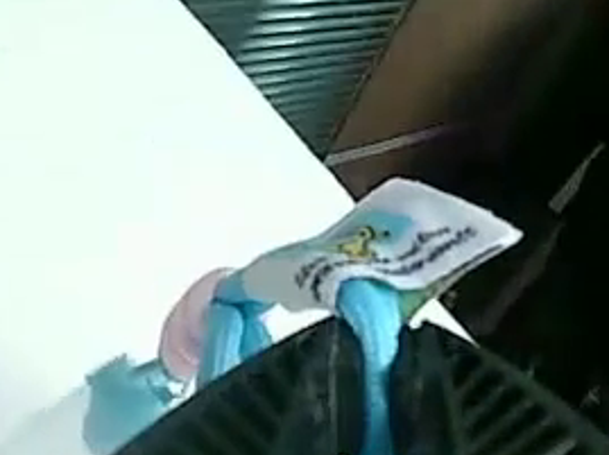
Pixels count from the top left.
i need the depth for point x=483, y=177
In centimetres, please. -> Roughly 219.8 centimetres.
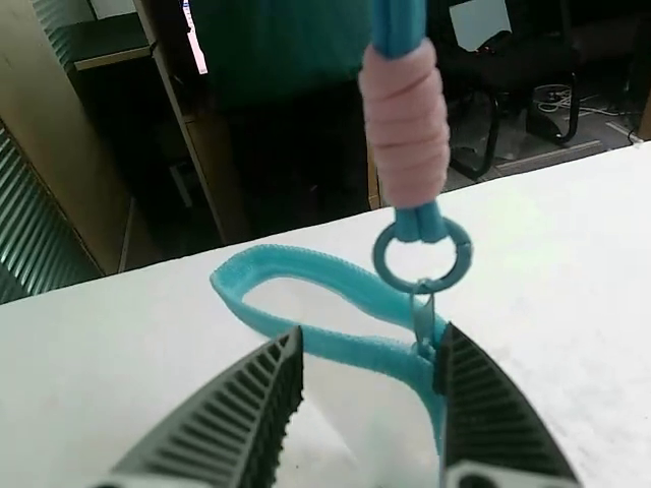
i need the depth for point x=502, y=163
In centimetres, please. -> Roughly 182.2 centimetres.
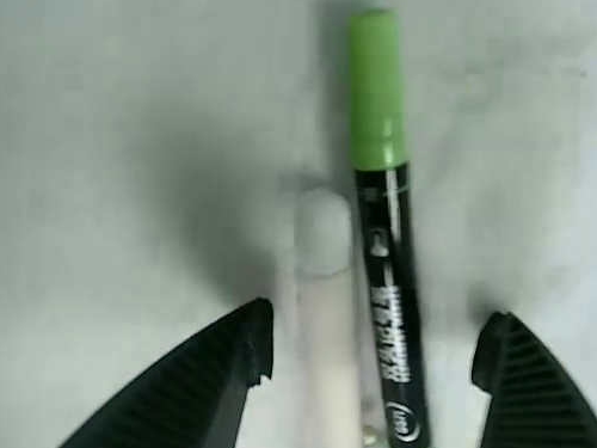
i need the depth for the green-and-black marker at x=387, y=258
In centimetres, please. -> Roughly 12.6 centimetres.
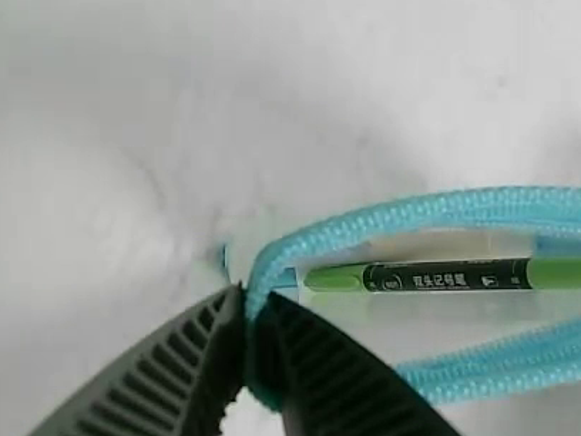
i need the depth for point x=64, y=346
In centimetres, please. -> Roughly 28.5 centimetres.
